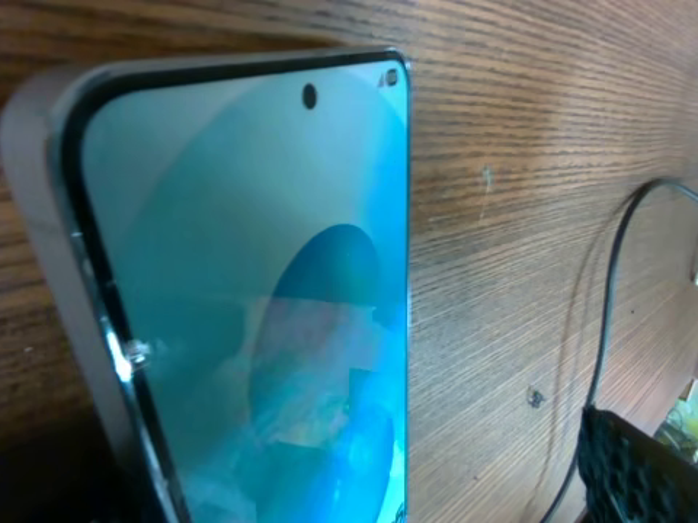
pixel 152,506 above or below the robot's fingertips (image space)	below
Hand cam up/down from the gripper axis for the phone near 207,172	up
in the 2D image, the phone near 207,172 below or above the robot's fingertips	above
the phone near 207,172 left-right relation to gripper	left
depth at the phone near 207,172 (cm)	6
